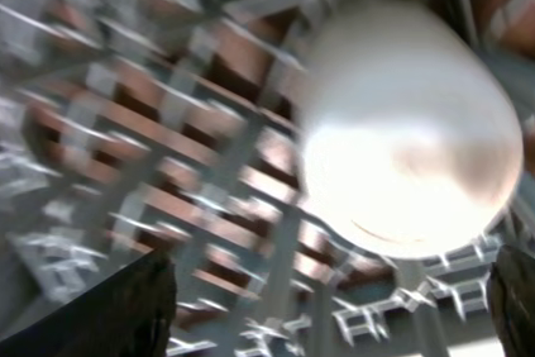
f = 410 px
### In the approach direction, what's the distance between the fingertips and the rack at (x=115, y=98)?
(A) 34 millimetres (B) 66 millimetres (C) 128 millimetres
(C)

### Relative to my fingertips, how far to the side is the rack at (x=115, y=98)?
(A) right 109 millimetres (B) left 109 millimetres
(B)

